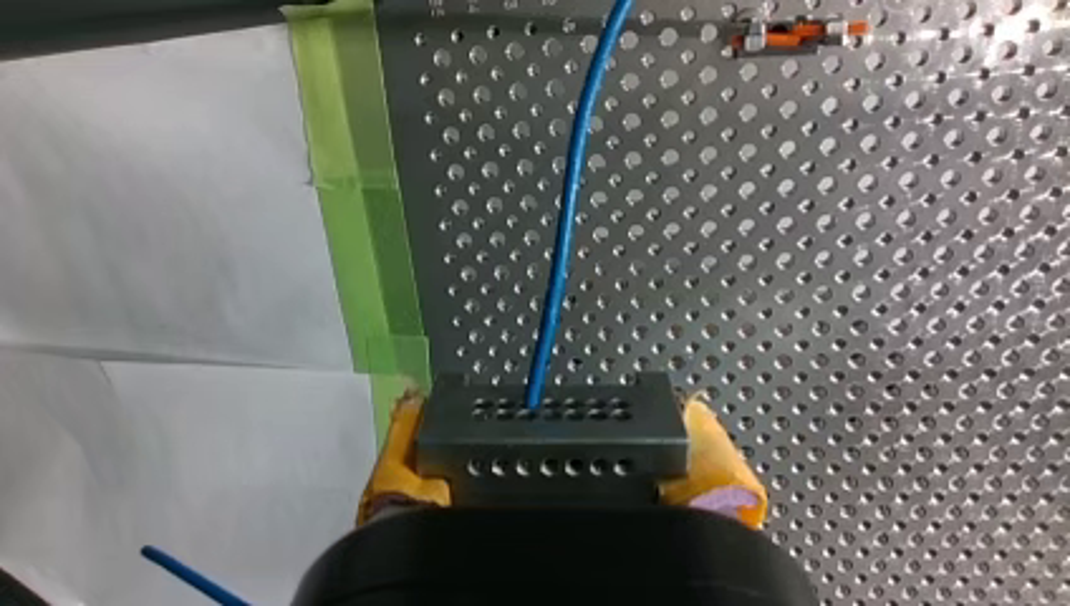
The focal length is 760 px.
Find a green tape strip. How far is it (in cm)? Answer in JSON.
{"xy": [331, 31], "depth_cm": 41.2}
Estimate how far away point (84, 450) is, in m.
0.557
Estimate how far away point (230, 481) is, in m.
0.544
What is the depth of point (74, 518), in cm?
59.0
